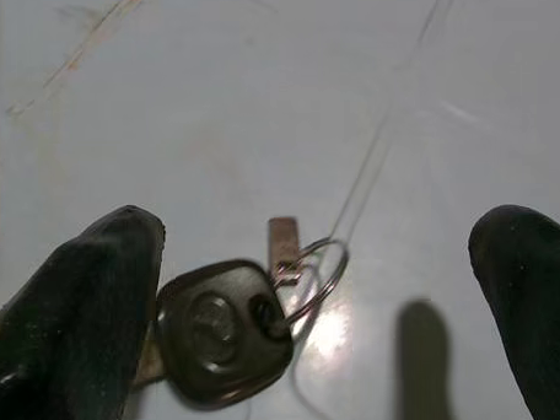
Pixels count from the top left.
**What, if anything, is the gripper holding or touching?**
The gripper isn't clearly holding anything; its fingers are open, with the left one overlapping the key in view.

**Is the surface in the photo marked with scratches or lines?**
Yes, it has some marks.

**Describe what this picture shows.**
A key with a dark plastic head and a metal ring with a small coppery tag lies on a shiny pale surface between two dark gripper fingers.

**Give the 3D distance separating the surface at (245,146) and the black-headed key located at (224,332). No need to be exact. Don't use digits.**
Six centimetres

**Range to the black-headed key located at (224,332)? No need to be exact. Don't use digits.**
Twelve centimetres

**Report the depth value at the surface at (394,404). No need to be exact. Don't use digits.**
Thirteen centimetres

**depth of the surface at (245,146)
No need to be exact. Don't use digits.**
Sixteen centimetres

